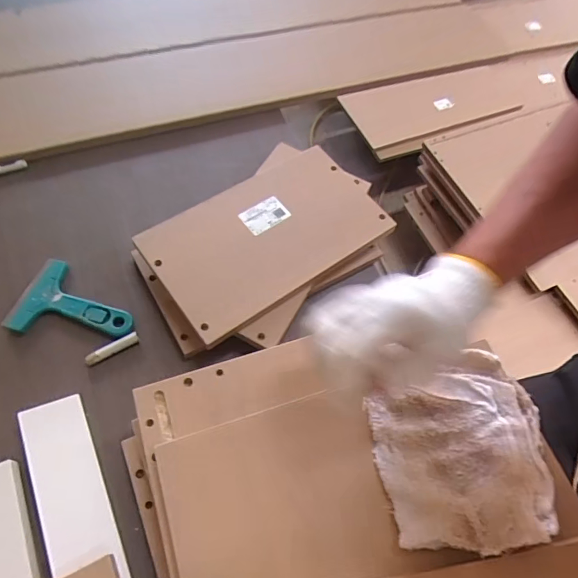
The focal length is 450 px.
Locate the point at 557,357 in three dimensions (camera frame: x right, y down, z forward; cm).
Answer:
(63.6, 16.2, 106.6)

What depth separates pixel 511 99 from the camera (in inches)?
62.36

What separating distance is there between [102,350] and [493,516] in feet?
1.413

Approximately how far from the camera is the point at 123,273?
0.585 metres

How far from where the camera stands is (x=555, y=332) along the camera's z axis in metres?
1.074

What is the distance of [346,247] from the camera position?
0.584 m

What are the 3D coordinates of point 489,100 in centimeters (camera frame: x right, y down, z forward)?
(69.2, -64.8, 154.8)

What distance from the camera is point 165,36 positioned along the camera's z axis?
95.7 centimetres

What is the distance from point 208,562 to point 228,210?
0.390 m

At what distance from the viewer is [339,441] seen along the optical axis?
41.3 cm

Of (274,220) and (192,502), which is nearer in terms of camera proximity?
(192,502)

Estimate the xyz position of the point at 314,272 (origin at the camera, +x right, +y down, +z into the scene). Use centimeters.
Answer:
(3.3, -2.1, 56.4)

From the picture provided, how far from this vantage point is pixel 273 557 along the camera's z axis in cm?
37.3

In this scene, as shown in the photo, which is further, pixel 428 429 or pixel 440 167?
pixel 440 167

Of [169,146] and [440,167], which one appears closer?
[169,146]

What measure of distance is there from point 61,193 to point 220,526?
48.9cm

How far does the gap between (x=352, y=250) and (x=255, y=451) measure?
287mm

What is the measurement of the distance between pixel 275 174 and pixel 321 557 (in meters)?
0.452

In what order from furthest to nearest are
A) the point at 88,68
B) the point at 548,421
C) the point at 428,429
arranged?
1. the point at 88,68
2. the point at 548,421
3. the point at 428,429

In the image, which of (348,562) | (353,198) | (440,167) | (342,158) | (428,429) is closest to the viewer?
(348,562)

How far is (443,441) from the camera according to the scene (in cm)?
41.0

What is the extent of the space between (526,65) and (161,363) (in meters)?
1.742

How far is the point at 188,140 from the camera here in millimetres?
686
